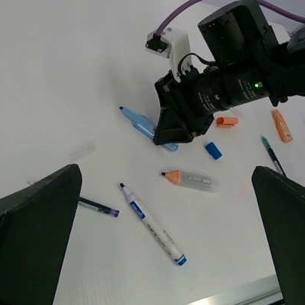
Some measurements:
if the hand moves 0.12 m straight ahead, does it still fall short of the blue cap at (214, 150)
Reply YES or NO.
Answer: YES
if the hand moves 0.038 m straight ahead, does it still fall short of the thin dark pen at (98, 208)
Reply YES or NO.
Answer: YES
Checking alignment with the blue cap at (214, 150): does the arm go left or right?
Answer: right
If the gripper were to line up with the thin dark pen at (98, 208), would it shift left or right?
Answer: left
